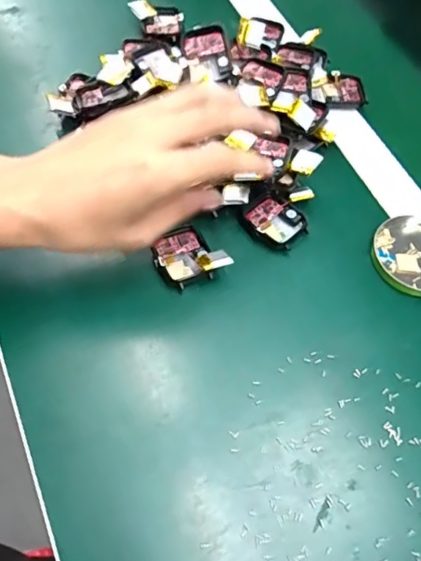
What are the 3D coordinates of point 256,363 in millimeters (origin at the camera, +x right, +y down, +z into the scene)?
(30, 54, 316)

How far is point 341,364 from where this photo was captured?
1.045 ft

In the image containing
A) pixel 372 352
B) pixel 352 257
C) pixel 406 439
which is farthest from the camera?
pixel 352 257

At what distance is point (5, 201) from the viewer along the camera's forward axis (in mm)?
272

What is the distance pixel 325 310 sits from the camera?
13.41 inches

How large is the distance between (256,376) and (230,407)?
0.03m

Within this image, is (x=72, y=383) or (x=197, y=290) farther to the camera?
(x=197, y=290)

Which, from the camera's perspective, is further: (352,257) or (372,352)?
(352,257)

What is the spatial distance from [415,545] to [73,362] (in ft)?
0.74

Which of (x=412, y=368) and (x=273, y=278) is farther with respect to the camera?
(x=273, y=278)

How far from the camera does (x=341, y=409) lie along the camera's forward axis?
0.991 ft

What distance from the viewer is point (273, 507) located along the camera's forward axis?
0.27m

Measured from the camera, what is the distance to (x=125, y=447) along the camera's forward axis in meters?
0.28

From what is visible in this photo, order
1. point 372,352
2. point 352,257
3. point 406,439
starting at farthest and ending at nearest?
point 352,257
point 372,352
point 406,439

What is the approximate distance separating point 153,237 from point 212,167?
0.179 ft

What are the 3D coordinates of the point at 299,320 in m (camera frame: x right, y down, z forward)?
(0.061, 0.028, 0.334)

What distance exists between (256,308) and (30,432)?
0.524 ft

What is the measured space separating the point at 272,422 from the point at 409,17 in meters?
1.21

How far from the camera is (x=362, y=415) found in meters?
0.30

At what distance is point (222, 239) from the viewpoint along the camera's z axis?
1.188 ft

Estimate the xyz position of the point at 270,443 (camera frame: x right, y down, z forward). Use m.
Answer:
(0.036, 0.098, 0.290)

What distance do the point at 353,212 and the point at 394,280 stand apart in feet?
0.21

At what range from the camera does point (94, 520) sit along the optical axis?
26.3 cm
